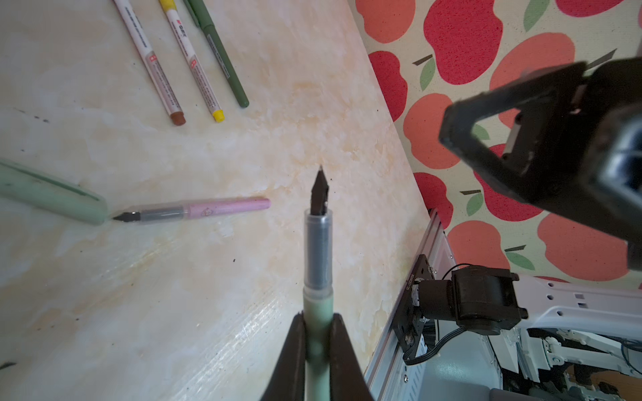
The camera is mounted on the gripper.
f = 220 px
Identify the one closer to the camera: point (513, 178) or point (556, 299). Point (513, 178)
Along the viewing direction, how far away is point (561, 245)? 525mm
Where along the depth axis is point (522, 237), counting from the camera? 563mm
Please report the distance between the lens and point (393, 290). 386mm
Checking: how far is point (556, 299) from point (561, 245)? 333mm
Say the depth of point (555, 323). 301mm
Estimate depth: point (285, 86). 310mm
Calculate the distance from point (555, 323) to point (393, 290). 206mm
